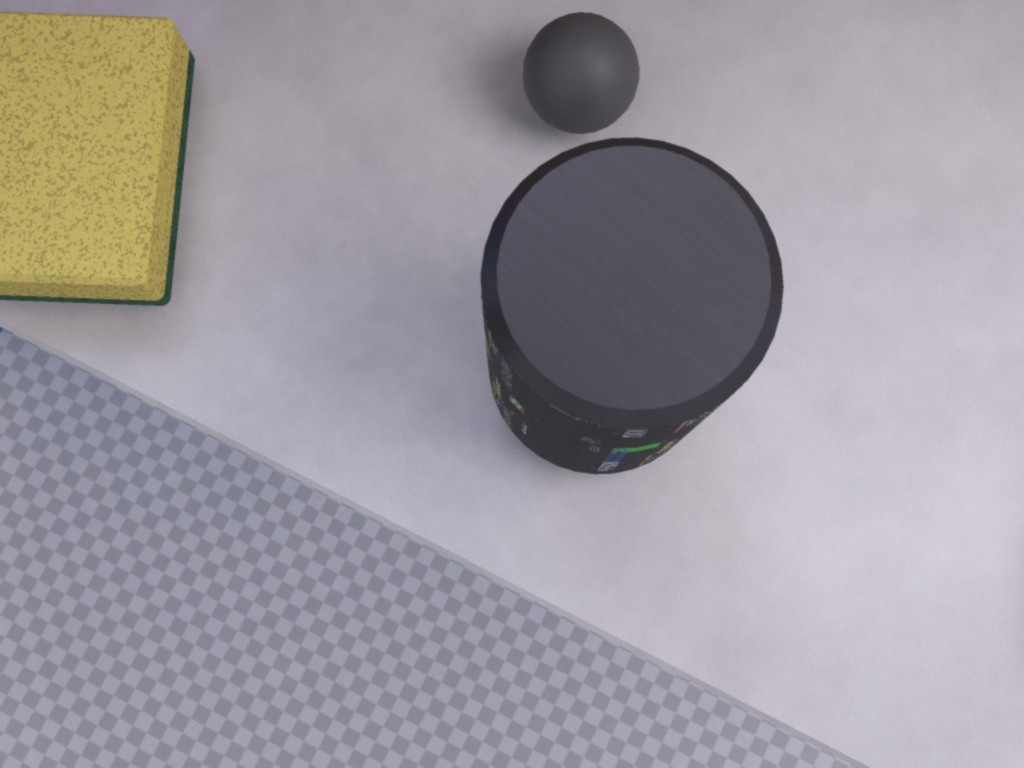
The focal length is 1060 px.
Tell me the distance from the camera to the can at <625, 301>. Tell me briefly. 254 mm or so.
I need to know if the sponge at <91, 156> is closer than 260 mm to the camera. Nope.
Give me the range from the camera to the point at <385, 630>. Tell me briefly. About 1008 mm from the camera.
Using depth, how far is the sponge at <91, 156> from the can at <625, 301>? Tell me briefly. They're about 198 mm apart.
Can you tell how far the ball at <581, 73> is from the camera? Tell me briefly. 343 mm.
